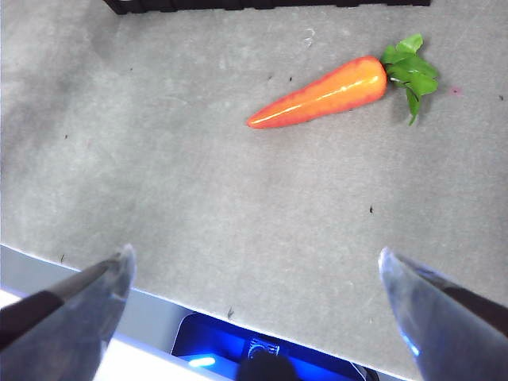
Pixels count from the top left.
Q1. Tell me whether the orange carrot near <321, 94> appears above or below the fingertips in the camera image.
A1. The orange carrot near <321, 94> appears above the fingertips in the camera image.

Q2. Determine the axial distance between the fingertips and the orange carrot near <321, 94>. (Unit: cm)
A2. The orange carrot near <321, 94>: 23.1 centimeters.

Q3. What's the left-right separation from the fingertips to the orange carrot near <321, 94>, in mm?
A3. It comes to 59 millimeters to the right.

